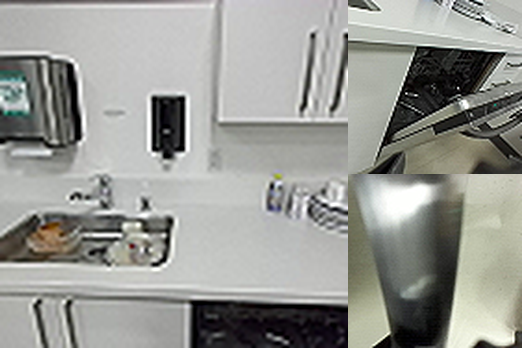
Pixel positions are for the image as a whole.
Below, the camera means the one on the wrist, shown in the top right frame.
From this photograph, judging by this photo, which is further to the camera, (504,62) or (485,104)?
(504,62)

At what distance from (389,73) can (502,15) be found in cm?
117.2

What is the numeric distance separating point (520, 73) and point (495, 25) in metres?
0.493

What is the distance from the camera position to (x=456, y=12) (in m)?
1.016

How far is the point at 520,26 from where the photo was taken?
1.277 meters

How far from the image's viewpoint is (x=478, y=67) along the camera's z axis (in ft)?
3.507

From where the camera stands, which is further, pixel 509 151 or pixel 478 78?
pixel 509 151

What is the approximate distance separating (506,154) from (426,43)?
4.731 ft

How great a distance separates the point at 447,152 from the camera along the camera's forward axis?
1.336 m

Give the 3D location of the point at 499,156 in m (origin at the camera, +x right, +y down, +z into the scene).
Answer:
(0.574, 0.628, 1.541)

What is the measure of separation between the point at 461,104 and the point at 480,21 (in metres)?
0.777

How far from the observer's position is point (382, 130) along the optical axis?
589 mm

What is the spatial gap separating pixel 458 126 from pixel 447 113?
2.05 inches

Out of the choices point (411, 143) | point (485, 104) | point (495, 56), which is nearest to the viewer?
point (485, 104)

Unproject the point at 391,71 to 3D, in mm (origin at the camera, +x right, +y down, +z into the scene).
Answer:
(-143, -52, 544)

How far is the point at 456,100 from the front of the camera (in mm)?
519

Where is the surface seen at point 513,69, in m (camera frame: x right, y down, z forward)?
(0.552, -0.124, 1.208)

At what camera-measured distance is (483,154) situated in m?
1.482

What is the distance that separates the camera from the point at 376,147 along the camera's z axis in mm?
637

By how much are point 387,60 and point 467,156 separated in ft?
3.841

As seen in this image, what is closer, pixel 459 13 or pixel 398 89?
pixel 398 89

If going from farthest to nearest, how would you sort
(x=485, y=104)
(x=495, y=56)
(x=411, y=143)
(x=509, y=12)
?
1. (x=509, y=12)
2. (x=495, y=56)
3. (x=411, y=143)
4. (x=485, y=104)

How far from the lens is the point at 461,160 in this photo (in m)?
1.335
